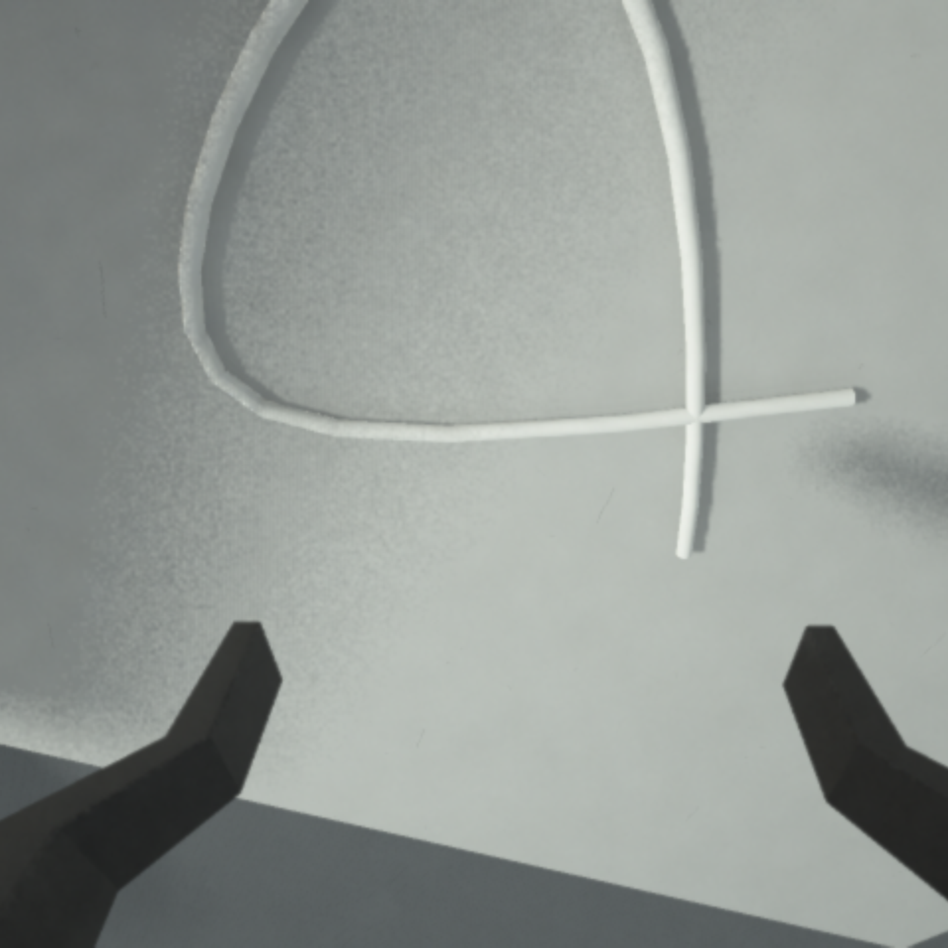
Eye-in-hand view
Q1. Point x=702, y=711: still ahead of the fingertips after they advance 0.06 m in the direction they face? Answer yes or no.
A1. yes

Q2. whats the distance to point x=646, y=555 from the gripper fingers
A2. 15.4 cm

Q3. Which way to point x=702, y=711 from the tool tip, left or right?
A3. right

